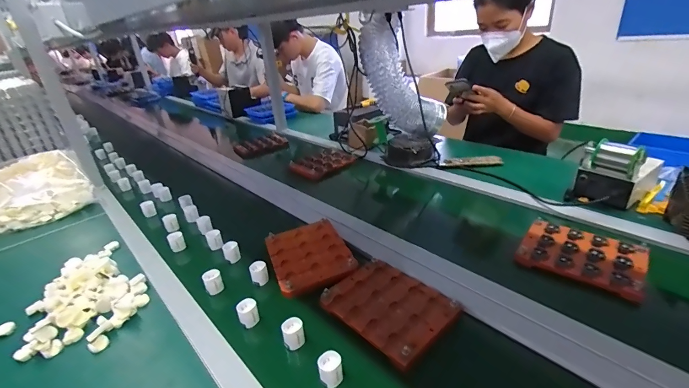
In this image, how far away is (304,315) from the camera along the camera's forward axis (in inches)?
22.38

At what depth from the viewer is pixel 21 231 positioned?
2.759 feet

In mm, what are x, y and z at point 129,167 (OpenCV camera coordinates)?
(-722, -90, 1158)

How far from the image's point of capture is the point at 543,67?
1.116 meters

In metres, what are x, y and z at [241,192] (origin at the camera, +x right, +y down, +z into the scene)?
(-0.396, -0.004, 1.325)

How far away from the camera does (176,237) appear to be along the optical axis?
76.0 centimetres

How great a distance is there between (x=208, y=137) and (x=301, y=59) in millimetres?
1063

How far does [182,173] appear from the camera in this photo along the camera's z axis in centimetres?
110.2

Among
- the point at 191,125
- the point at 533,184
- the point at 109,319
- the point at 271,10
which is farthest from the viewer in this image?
the point at 191,125

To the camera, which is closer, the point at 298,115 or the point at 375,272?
the point at 375,272

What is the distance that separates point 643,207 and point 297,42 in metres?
1.557

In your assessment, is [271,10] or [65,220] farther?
[271,10]

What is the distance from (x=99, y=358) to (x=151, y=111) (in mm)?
2402

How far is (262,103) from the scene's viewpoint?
1771mm

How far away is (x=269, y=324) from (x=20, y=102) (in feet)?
3.876

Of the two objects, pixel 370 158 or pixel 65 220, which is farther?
pixel 370 158

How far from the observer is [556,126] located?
3.572 feet

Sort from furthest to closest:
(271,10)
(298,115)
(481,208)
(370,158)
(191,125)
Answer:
1. (191,125)
2. (298,115)
3. (481,208)
4. (271,10)
5. (370,158)

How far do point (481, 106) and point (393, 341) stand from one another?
853 mm

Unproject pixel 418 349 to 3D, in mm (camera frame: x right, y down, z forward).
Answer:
(106, 222, 492)

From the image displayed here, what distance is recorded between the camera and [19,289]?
2.662 ft

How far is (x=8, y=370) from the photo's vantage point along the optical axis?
50.5cm

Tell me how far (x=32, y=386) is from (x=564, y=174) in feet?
4.299
